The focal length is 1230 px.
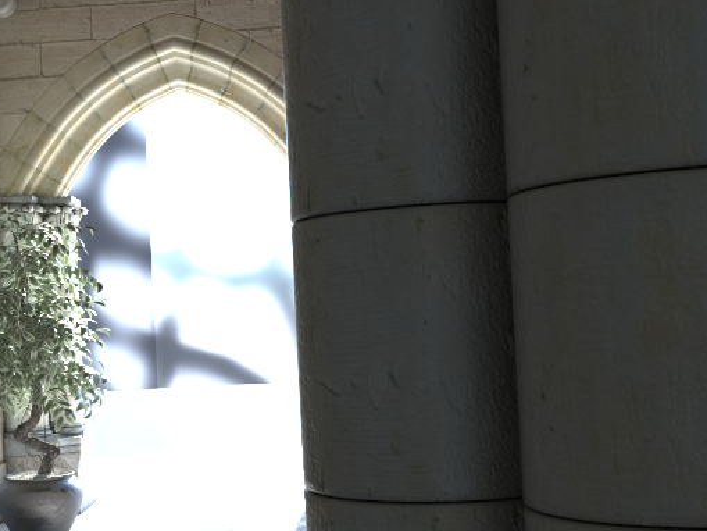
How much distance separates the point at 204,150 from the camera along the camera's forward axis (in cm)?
852

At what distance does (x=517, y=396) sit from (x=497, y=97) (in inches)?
9.2

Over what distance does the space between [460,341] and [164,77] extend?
19.9ft

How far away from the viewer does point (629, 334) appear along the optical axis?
0.82 m

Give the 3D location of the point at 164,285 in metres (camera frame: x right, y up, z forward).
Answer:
(-1.31, -0.14, 8.47)

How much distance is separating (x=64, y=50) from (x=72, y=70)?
12cm

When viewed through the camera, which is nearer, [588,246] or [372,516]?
[588,246]

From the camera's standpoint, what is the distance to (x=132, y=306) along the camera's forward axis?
41.6 ft

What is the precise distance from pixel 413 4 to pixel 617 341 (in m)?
0.32

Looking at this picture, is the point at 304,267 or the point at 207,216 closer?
the point at 304,267

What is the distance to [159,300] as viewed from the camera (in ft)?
27.8

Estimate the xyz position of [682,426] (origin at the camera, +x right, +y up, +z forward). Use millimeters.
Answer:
(211, -103, 805)

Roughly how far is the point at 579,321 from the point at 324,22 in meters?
0.34

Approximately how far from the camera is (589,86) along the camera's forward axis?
0.84 m

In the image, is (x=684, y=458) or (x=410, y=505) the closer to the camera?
(x=684, y=458)

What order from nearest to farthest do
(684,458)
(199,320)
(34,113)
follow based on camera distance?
(684,458), (34,113), (199,320)

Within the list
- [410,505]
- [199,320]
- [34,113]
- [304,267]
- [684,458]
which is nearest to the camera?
[684,458]

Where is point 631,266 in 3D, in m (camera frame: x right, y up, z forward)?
(0.18, 0.00, 0.82)

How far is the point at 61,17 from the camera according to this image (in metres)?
6.66

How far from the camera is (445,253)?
0.96m

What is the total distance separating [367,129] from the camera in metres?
0.98

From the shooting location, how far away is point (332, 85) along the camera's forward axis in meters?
1.00

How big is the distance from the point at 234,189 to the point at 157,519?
9.59ft
